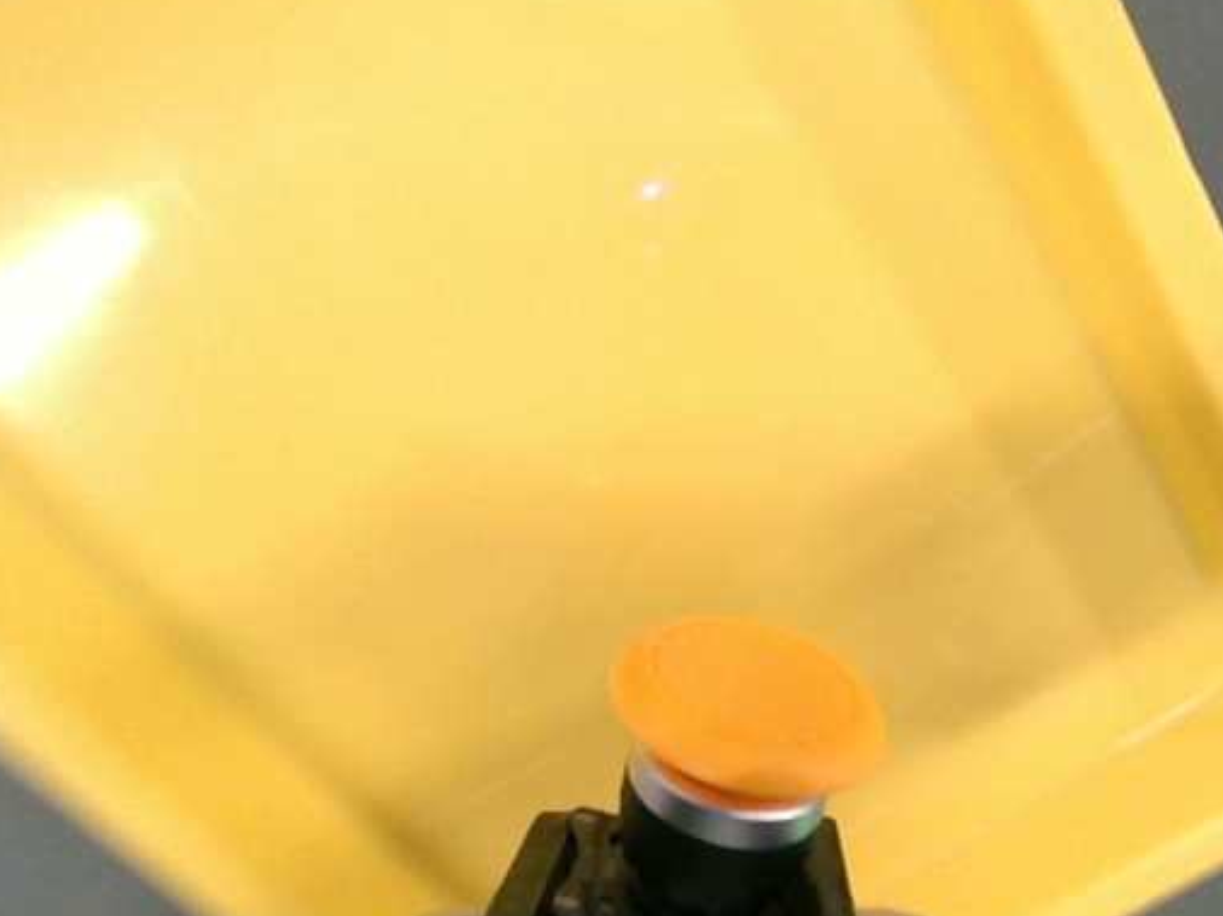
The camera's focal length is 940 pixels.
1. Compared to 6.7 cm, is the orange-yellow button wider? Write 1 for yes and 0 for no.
0
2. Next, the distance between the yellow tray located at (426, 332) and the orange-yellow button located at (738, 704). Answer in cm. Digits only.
12
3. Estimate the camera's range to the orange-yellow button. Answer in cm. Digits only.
13
